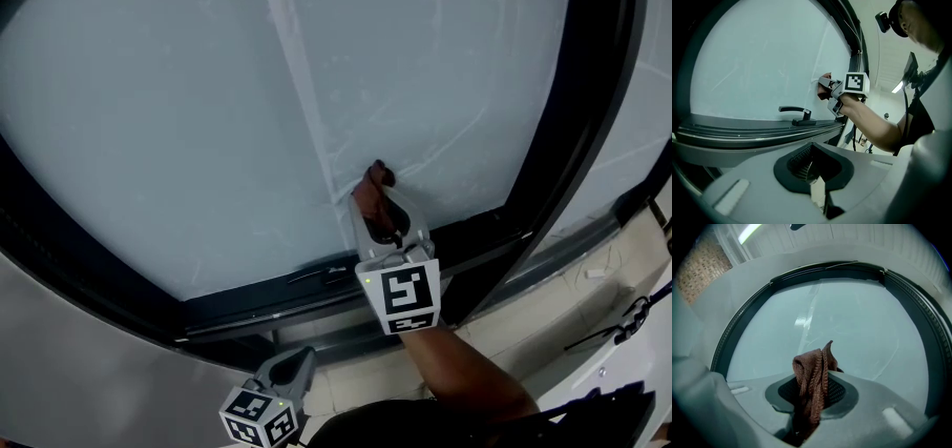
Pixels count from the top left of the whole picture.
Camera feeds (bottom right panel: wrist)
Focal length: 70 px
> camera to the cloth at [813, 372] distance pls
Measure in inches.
about 3 inches
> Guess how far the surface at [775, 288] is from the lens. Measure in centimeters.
about 46 centimeters
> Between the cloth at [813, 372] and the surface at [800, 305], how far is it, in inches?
about 9 inches
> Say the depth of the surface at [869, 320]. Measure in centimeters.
about 14 centimeters
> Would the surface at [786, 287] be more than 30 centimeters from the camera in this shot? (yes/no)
yes
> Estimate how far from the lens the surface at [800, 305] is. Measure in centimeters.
about 24 centimeters
